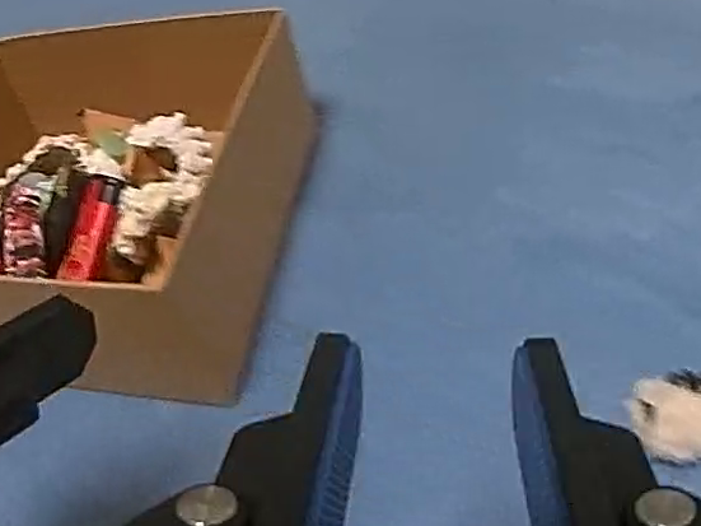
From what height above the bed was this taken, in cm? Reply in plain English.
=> It's 26.8 cm up.
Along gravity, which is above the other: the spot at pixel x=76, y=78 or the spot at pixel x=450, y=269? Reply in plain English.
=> It's the spot at pixel x=76, y=78.
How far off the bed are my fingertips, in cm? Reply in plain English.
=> The drop is 15.6 cm.
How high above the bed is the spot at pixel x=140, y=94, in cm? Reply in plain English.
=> It's 3.1 cm up.
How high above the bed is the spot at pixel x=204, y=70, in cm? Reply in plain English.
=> Its height is 4.4 cm.
